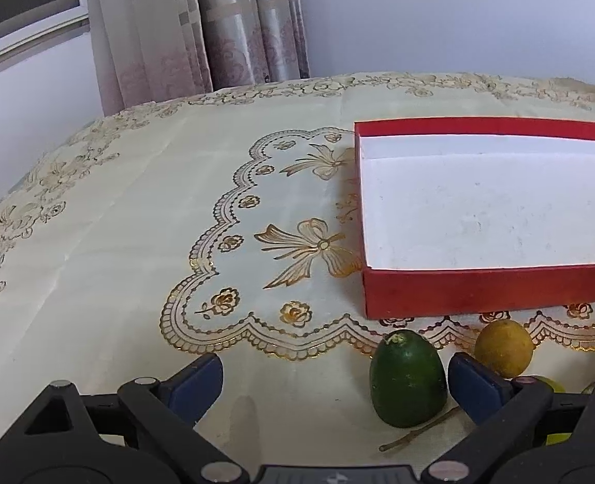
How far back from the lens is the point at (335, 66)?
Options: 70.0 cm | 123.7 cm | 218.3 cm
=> 123.7 cm
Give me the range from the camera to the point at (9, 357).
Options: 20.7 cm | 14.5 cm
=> 20.7 cm
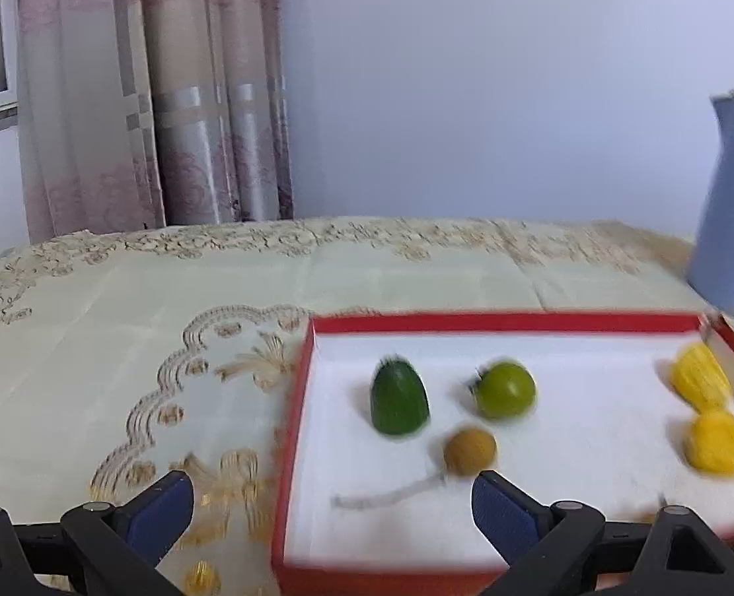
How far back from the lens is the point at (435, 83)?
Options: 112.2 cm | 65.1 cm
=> 112.2 cm
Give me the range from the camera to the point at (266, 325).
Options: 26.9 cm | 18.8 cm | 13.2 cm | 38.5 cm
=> 38.5 cm
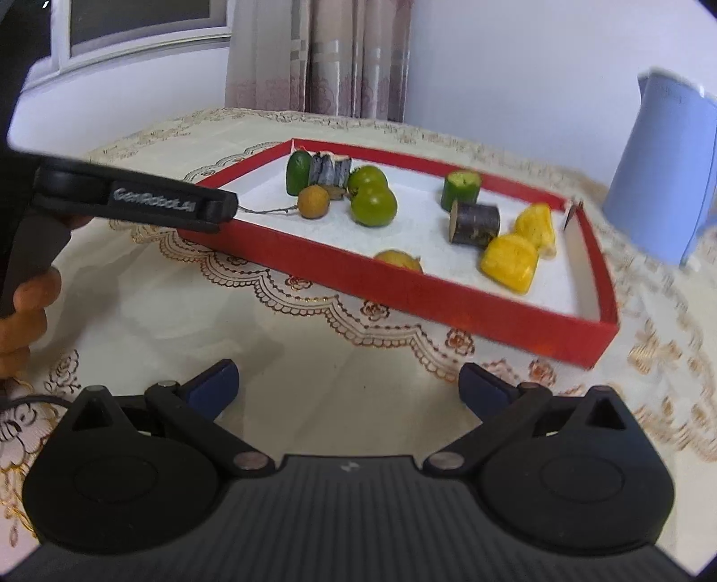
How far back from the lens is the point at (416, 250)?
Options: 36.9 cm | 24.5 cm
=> 24.5 cm
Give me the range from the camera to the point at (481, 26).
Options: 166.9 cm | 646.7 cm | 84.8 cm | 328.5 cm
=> 84.8 cm
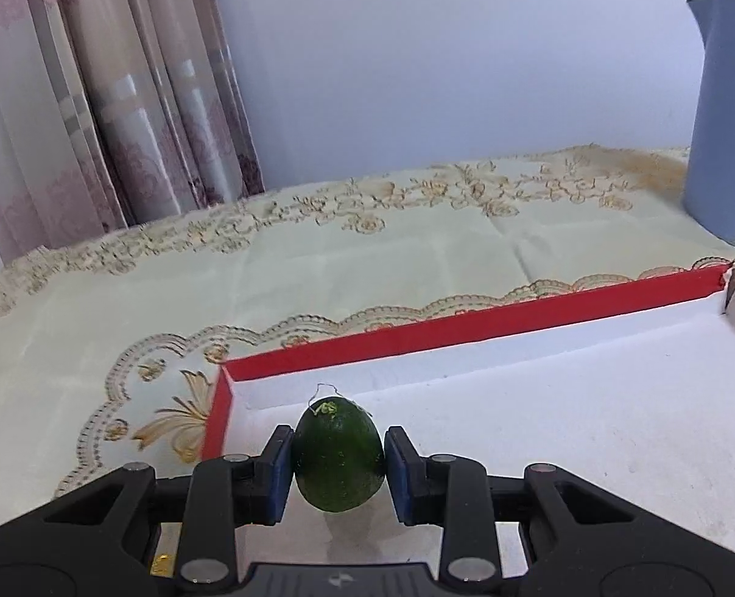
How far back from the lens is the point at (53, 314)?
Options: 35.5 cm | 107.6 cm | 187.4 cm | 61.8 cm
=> 35.5 cm
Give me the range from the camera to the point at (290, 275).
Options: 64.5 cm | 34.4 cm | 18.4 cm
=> 34.4 cm
